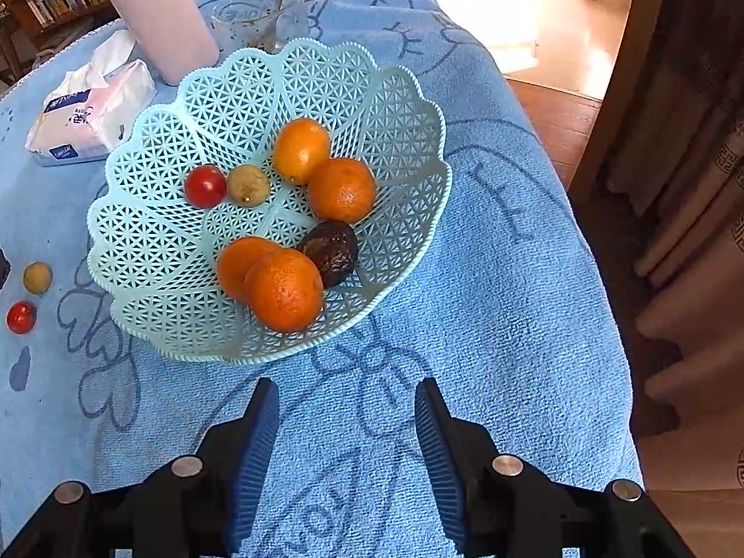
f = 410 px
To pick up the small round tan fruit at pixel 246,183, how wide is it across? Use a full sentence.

The width of the small round tan fruit at pixel 246,183 is 27 millimetres.

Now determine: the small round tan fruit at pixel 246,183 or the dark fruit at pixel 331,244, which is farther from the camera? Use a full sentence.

When the small round tan fruit at pixel 246,183 and the dark fruit at pixel 331,244 are compared by camera distance, the farther is the small round tan fruit.

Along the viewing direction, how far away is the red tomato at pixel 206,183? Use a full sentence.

Relative to the camera, the red tomato at pixel 206,183 sits at a depth of 247 millimetres.

